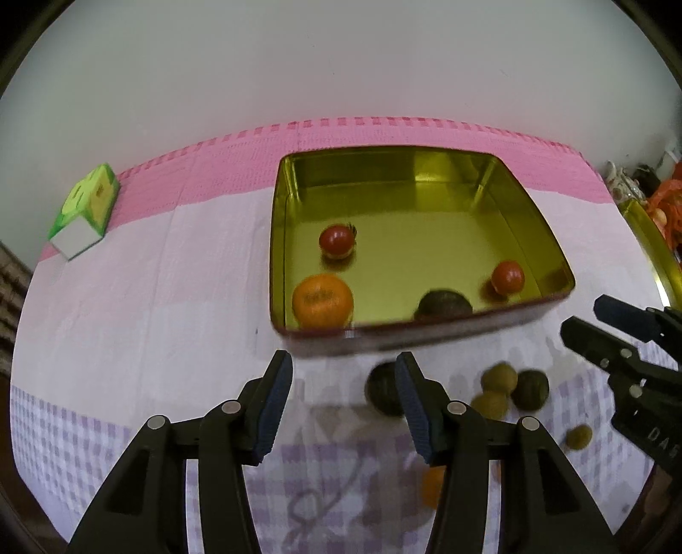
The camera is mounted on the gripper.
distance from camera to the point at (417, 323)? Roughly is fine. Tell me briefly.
From the lens, the point at (417, 323) is about 14 centimeters away.
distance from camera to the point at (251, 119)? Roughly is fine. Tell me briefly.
From the lens, the point at (251, 119) is about 32 centimeters away.
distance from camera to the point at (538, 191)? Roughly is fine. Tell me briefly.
From the lens, the point at (538, 191) is about 28 centimeters away.
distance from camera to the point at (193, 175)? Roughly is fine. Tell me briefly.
From the lens, the point at (193, 175) is about 29 centimeters away.
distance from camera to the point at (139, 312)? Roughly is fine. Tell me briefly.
From the lens, the point at (139, 312) is about 20 centimeters away.
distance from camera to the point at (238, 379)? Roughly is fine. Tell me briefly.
From the lens, the point at (238, 379) is about 17 centimeters away.
